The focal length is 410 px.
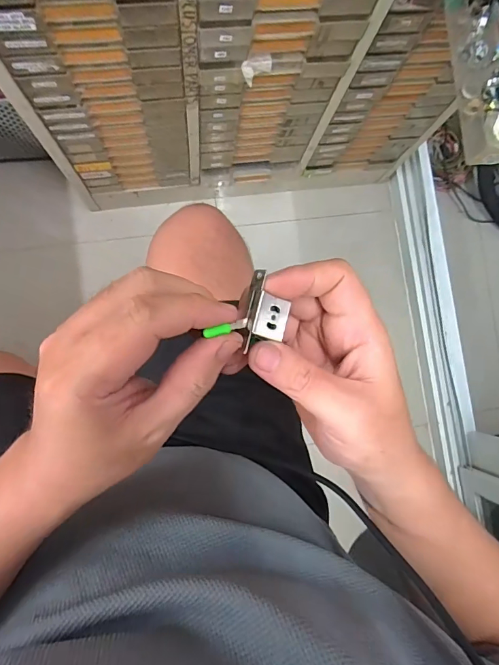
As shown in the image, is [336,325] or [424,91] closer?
[336,325]

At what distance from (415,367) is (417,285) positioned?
8.81 inches

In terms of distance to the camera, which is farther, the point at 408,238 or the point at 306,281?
the point at 408,238

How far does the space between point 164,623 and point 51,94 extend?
0.69m

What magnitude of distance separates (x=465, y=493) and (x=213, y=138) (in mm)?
1027

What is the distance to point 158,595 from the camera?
0.827 feet

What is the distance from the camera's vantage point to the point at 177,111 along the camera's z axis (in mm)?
692

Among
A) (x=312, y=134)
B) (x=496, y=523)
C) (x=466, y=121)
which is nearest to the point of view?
(x=466, y=121)

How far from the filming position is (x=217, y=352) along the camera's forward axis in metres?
0.21

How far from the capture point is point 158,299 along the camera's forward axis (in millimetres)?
190

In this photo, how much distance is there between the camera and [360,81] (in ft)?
2.23

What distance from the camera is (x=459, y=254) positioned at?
4.209 feet

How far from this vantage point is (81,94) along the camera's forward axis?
62.5 cm

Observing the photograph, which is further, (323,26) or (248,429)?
(323,26)

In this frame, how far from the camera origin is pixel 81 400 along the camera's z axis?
0.606 ft

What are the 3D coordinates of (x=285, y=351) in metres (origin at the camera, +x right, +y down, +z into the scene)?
(0.021, 0.011, 0.232)

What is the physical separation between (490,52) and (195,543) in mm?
554

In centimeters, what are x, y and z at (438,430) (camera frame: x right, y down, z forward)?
(49.1, 25.5, 106.6)

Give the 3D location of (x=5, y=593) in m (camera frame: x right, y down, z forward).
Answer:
(-0.169, 0.180, 0.284)

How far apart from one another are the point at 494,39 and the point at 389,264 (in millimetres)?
726

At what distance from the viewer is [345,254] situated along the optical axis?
116.2 cm

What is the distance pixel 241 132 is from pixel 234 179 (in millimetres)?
149

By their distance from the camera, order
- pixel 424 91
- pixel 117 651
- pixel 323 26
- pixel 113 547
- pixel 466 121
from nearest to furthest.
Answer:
pixel 117 651 < pixel 113 547 < pixel 466 121 < pixel 323 26 < pixel 424 91
